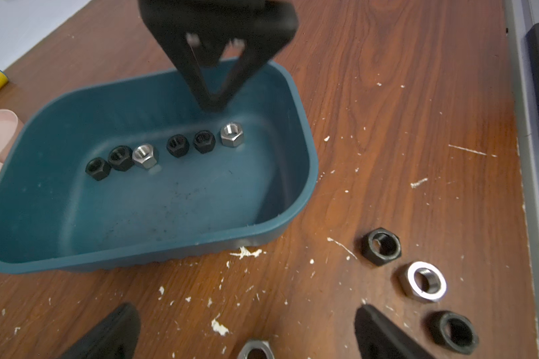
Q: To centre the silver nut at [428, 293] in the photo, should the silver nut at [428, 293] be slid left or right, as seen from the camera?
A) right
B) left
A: B
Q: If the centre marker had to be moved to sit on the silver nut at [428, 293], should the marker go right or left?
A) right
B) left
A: A
